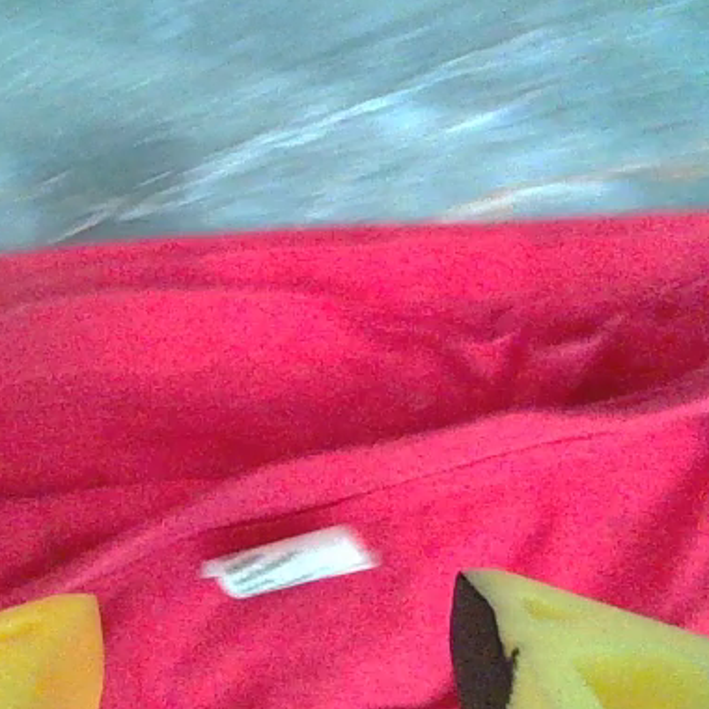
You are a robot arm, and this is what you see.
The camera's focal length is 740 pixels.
Can you estimate how long the pale tag is? Answer in a sentence.
=> At its longest, the pale tag measures roughly 1.2 in.
The pale tag is how far from the camera? Answer in a sentence.
=> Along the camera's viewing axis, the pale tag is 5.8 in out.
